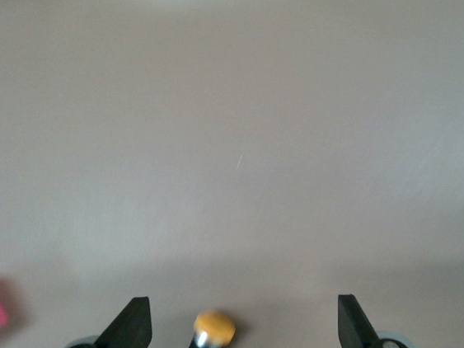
**I'd like the distance from the camera to the button at (209, 336). Use millimetres.**
289 millimeters

**How should I move — left/right, up/down — so the gripper aims at the button at (209, 336) in millimetres?**
left: 39 millimeters; down: 92 millimeters

